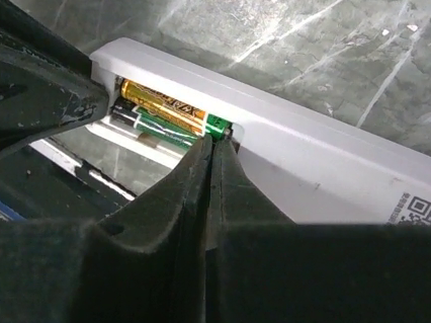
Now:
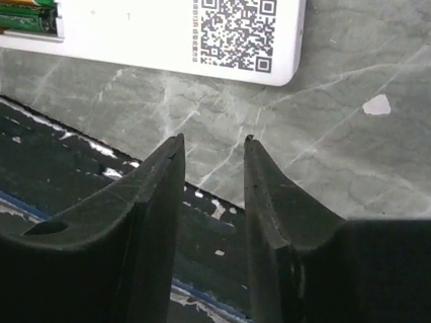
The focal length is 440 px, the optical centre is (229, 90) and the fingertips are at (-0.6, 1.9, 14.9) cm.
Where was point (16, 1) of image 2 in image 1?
[177, 118]
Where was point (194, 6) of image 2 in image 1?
[399, 205]
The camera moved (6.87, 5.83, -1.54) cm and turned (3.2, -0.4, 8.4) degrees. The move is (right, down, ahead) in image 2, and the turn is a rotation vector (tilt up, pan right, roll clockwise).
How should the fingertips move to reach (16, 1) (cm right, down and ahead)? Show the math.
Match in image 1: (177, 118)
Lens distortion: small
With the camera's turn undone = (177, 118) rotated by (-3.2, 0.4, -8.4) degrees = (186, 150)
Shift in x = 186 − 16 = 170 px
Pixels from centre = 186 − 229 = -43 px
Depth = (focal length × move right − pixels from centre × move ahead) ÷ shift = (440 × 6.87 − (-43) × (-1.54)) ÷ 170 = (3022.8 − 66.22) ÷ 170 = 2956.58 ÷ 170 = 17.4 cm
Right of the camera = (x − centre x) × depth ÷ focal length = (16 − 229) × 17.4 ÷ 440 = -8.4 cm
Down from the camera = (y − centre y) × depth ÷ focal length = (1 − 90) × 17.4 ÷ 440 = -3.5 cm
From the fingertips = (right, down, depth) − fingertips = (-8.4, -3.5, 17.4) − (-0.6, 1.9, 14.9) = (-7.8, -5.4, 2.5) cm
Between the fingers? no
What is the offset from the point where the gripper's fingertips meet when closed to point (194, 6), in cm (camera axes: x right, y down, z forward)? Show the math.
Match in image 1: (399, 205)
Lens distortion: small
With the camera's turn undone = (399, 205) rotated by (-3.2, 0.4, -8.4) degrees = (422, 205)
Shift in x = 422 − 194 = 228 px
Pixels from centre = 422 − 229 = 193 px
Depth = (focal length × move right − pixels from centre × move ahead) ÷ shift = (440 × 6.87 − 193 × (-1.54)) ÷ 228 = (3022.8 − (-297.22)) ÷ 228 = 3320.02 ÷ 228 = 14.6 cm
Right of the camera = (x − centre x) × depth ÷ focal length = (194 − 229) × 14.6 ÷ 440 = -1.2 cm
Down from the camera = (y − centre y) × depth ÷ focal length = (6 − 90) × 14.6 ÷ 440 = -2.8 cm
From the fingertips = (right, down, depth) − fingertips = (-1.2, -2.8, 14.6) − (-0.6, 1.9, 14.9) = (-0.6, -4.7, -0.3) cm
Between the fingers? no
